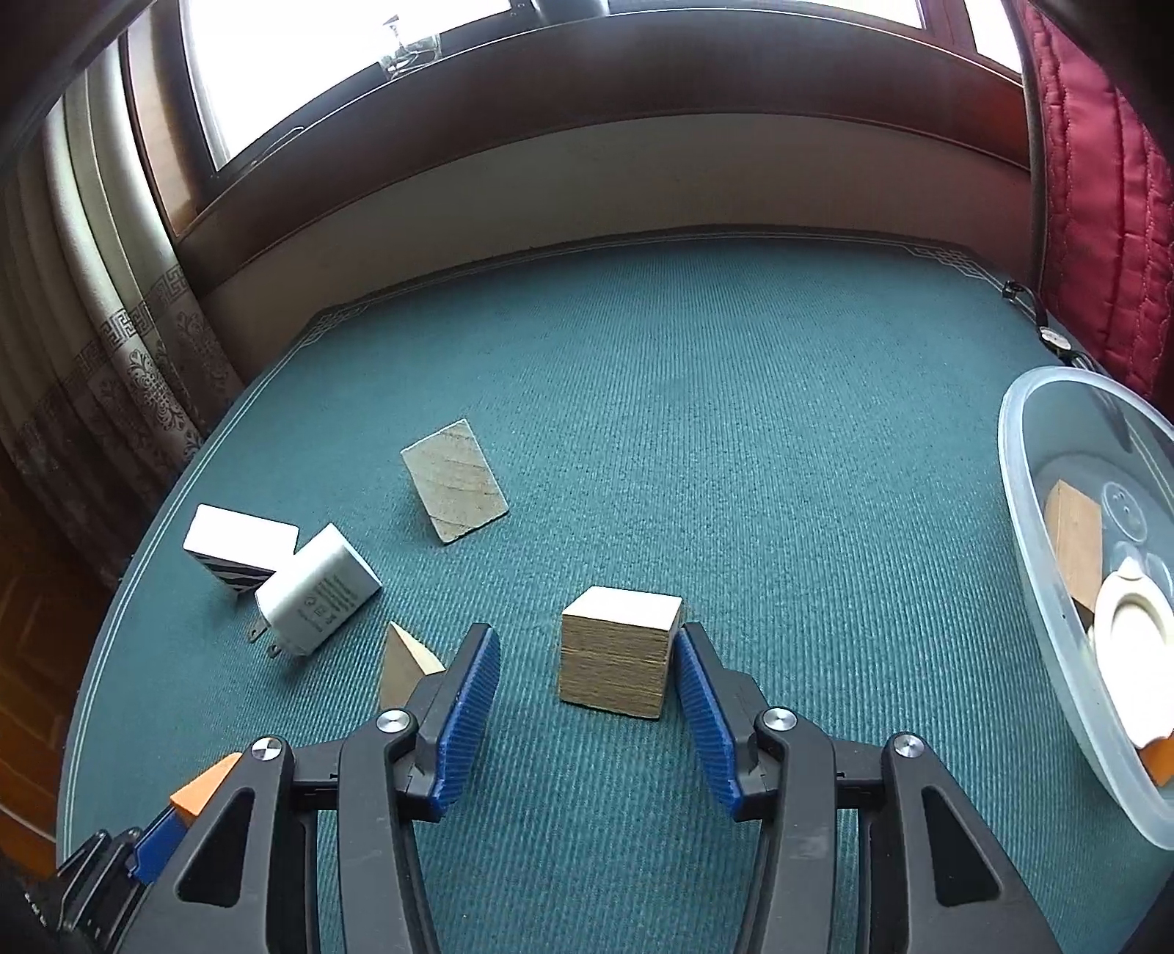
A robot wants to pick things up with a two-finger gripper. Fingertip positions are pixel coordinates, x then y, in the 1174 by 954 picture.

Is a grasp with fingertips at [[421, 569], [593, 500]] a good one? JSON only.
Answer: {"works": false, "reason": "misses"}

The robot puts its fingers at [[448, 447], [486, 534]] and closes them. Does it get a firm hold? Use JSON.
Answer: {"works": true}

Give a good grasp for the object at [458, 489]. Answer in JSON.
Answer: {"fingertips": [[405, 522], [517, 462]]}

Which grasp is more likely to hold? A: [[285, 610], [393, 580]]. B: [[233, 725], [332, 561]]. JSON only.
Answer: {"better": "A", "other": "slips"}

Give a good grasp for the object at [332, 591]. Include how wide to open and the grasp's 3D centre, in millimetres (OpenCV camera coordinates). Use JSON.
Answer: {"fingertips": [[266, 696], [378, 528]], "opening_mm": 85, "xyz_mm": [-107, 37, 154]}

